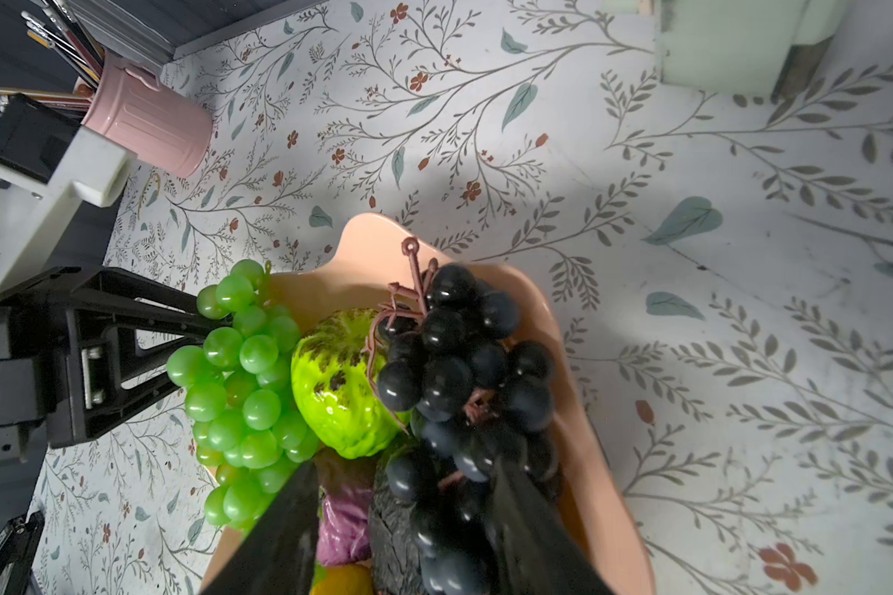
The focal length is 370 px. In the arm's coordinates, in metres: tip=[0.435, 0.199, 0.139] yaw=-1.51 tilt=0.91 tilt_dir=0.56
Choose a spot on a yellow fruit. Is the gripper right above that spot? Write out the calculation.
Yellow fruit: pixel (344, 588)
Spot straight below the gripper: (469, 464)
Gap right in the image ≈ -0.076 m
Gap up in the image ≈ -0.058 m
Image right, in the arm's axes = (cos(yaw), sin(yaw)) = (cos(-1.51), sin(-1.51)) = (0.061, -0.998)
Image up, in the arm's axes = (-sin(yaw), cos(yaw)) = (0.998, 0.061)
Move = gap right × image right + gap up × image up = -0.076 × (0.061, -0.998) + (-0.058) × (0.998, 0.061) = (-0.063, 0.072) m
New position = tip + move = (0.435, 0.199) + (-0.063, 0.072) = (0.372, 0.271) m
Length of the move = √((-0.063)² + 0.072²) = 0.096 m
Lined up (within 0.02 m)? 0.096 ≥ 0.02, so no
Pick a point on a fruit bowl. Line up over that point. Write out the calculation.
Fruit bowl: pixel (348, 283)
Spot straight below the gripper: (469, 464)
Gap right in the image ≈ -0.086 m
Gap up in the image ≈ 0.078 m
Image right, in the arm's axes = (cos(yaw), sin(yaw)) = (cos(-1.51), sin(-1.51)) = (0.061, -0.998)
Image up, in the arm's axes = (-sin(yaw), cos(yaw)) = (0.998, 0.061)
Move = gap right × image right + gap up × image up = -0.086 × (0.061, -0.998) + 0.078 × (0.998, 0.061) = (0.073, 0.091) m
New position = tip + move = (0.435, 0.199) + (0.073, 0.091) = (0.508, 0.290) m
Length of the move = √(0.073² + 0.091²) = 0.117 m
Lined up already (within 0.02 m)? 0.117 ≥ 0.02, so no
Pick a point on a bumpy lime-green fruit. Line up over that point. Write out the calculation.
Bumpy lime-green fruit: pixel (351, 422)
Spot straight below the gripper: (469, 464)
Gap right in the image ≈ -0.062 m
Gap up in the image ≈ 0.010 m
Image right, in the arm's axes = (cos(yaw), sin(yaw)) = (cos(-1.51), sin(-1.51)) = (0.061, -0.998)
Image up, in the arm's axes = (-sin(yaw), cos(yaw)) = (0.998, 0.061)
Move = gap right × image right + gap up × image up = -0.062 × (0.061, -0.998) + 0.010 × (0.998, 0.061) = (0.006, 0.062) m
New position = tip + move = (0.435, 0.199) + (0.006, 0.062) = (0.441, 0.261) m
Length of the move = √(0.006² + 0.062²) = 0.062 m
Lined up already (within 0.02 m)? 0.062 ≥ 0.02, so no
